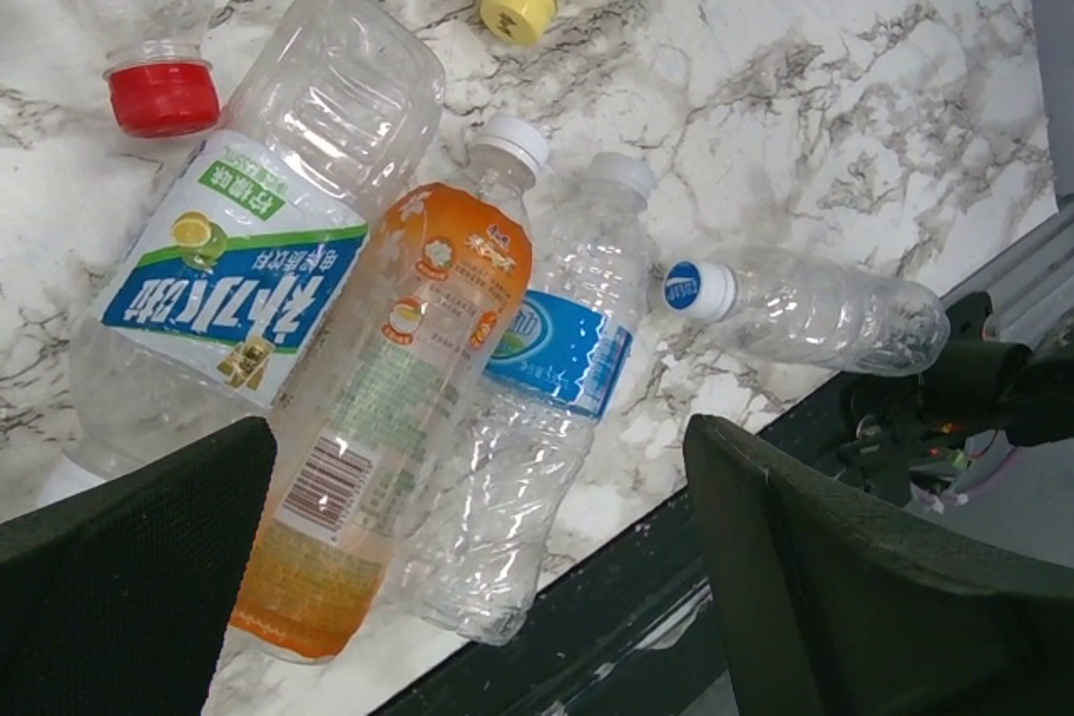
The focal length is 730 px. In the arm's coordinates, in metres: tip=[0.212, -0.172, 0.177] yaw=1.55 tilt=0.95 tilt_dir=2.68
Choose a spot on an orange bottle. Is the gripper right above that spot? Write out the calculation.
Orange bottle: pixel (382, 415)
Spot straight below the gripper: (299, 378)
Error right in the picture ≈ 0.025 m
Error up in the picture ≈ -0.012 m
Picture right, in the arm's axes = (cos(yaw), sin(yaw)) = (cos(1.55), sin(1.55)) = (0.021, 1.000)
Picture up, in the arm's axes = (-sin(yaw), cos(yaw)) = (-1.000, 0.021)
Move = error right × picture right + error up × picture up = 0.025 × (0.021, 1.000) + (-0.012) × (-1.000, 0.021) = (0.013, 0.025) m
Target = tip + move = (0.212, -0.172) + (0.013, 0.025) = (0.225, -0.147) m
Length of the move = √(0.013² + 0.025²) = 0.028 m
Lined up (within 0.02 m)? 0.028 ≥ 0.02, so no
